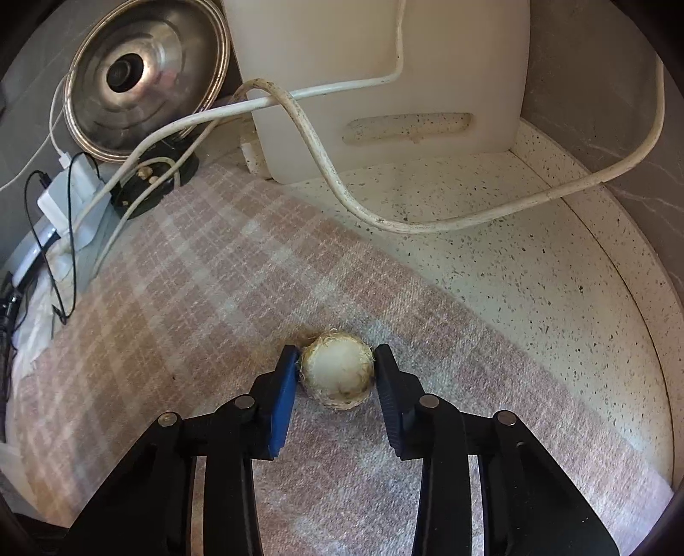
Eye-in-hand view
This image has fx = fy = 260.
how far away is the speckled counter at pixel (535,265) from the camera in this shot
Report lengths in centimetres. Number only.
15.1
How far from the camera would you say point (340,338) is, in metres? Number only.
0.111
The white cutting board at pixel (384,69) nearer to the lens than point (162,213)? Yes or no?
yes
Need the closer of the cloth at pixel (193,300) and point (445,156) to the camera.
cloth at pixel (193,300)
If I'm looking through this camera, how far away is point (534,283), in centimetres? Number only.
14.3
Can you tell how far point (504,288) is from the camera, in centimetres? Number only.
14.4
